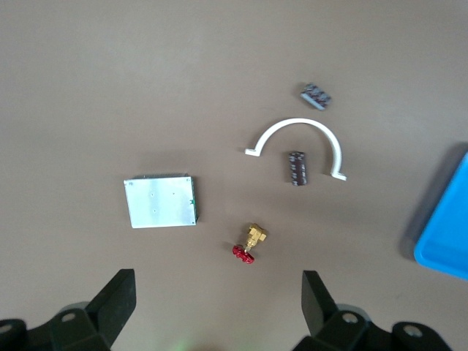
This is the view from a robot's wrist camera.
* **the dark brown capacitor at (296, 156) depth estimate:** 53.4 cm
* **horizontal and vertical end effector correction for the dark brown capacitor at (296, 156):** right by 12.3 cm, then up by 7.0 cm
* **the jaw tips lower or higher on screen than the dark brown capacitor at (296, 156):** lower
